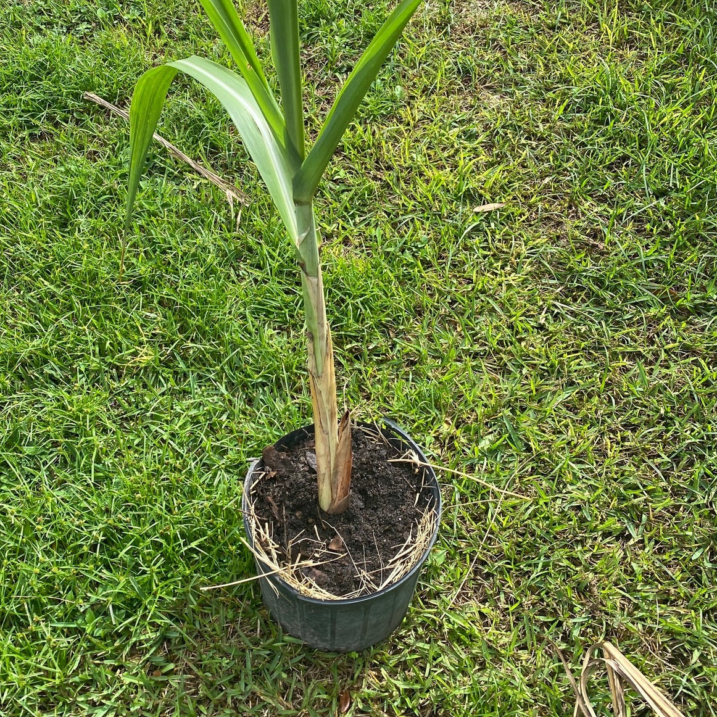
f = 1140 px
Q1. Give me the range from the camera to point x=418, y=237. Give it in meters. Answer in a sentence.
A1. Seen from the camera, point x=418, y=237 lies at a depth of 1.97 m.

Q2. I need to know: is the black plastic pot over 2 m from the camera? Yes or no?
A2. No.

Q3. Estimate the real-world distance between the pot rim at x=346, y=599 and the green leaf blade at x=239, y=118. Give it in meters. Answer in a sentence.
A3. The distance from the pot rim at x=346, y=599 to the green leaf blade at x=239, y=118 is 0.67 m.

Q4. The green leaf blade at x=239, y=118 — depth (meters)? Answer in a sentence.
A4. Along the camera's viewing axis, the green leaf blade at x=239, y=118 is 1.06 m out.

